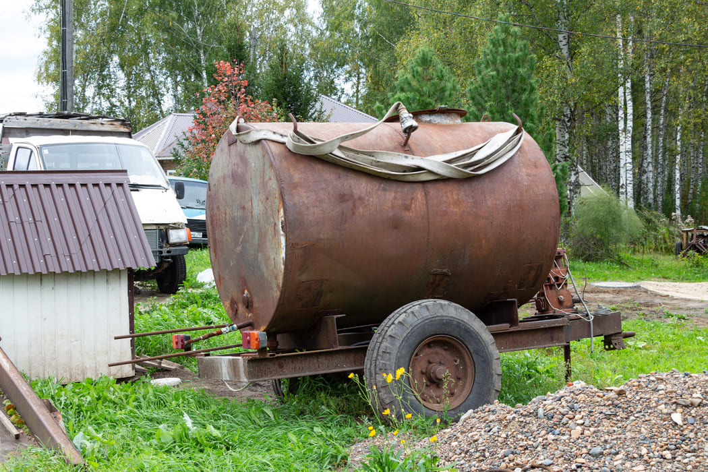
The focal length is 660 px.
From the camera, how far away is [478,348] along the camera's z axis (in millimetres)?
4781

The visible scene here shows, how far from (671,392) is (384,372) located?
1.81 meters

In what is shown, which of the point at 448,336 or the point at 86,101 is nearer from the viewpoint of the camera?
the point at 448,336

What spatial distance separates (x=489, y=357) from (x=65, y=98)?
13482 millimetres

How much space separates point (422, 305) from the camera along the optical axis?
15.3 feet

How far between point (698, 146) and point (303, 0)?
898 inches

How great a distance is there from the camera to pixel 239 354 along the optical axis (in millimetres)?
4949

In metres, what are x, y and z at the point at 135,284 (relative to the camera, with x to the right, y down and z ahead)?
(-3.86, 0.85, 11.57)

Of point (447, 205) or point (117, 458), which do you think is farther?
point (447, 205)

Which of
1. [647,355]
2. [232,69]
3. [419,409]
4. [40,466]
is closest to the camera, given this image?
[40,466]

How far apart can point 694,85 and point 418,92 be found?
635 inches

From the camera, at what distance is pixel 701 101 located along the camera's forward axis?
25047 mm

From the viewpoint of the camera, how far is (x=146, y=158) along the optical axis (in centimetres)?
1076

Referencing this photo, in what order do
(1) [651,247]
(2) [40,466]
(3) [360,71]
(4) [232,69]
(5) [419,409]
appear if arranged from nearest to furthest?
1. (2) [40,466]
2. (5) [419,409]
3. (1) [651,247]
4. (4) [232,69]
5. (3) [360,71]

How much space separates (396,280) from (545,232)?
134cm

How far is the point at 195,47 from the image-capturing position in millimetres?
36344

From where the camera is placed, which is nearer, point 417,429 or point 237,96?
point 417,429

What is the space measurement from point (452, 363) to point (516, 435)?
974mm

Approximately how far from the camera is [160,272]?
1050 cm

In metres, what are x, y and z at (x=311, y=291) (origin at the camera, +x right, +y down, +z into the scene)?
(-0.30, 0.39, 4.57)

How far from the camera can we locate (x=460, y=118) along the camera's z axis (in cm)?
579

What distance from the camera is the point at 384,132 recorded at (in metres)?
5.12

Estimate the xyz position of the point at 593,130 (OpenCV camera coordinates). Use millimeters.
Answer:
(11271, -4962, 30844)
